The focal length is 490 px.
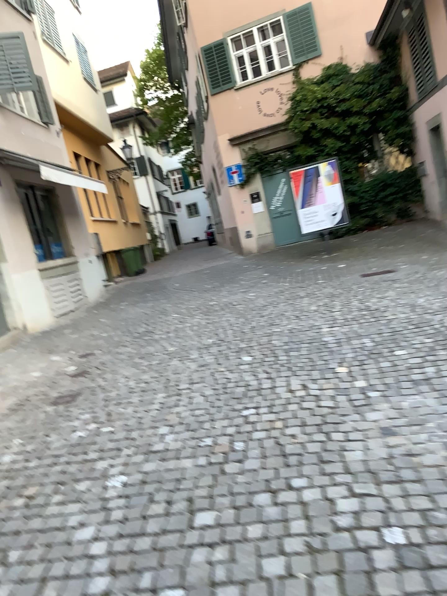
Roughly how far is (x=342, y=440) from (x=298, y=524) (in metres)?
0.74

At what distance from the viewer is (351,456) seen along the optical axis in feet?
8.39

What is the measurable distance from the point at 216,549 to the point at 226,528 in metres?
0.13

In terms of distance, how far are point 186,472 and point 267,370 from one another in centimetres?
156

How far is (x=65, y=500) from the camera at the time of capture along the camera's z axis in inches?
105

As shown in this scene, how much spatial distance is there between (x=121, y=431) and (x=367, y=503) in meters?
1.83

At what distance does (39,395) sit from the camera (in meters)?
4.43

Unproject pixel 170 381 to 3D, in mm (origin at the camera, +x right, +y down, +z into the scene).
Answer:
(-453, 781, 4277)

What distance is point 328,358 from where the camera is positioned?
412cm

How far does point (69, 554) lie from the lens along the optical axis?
7.19ft

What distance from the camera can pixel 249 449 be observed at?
2.83m

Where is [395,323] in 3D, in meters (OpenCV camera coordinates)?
(1.65, 0.30, 4.70)

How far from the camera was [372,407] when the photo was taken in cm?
309

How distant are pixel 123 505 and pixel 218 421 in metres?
0.94

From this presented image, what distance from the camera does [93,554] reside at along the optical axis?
7.11 ft

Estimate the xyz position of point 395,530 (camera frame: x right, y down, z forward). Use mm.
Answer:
(688, 950, 1963)

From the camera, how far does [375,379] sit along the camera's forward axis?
3518 mm
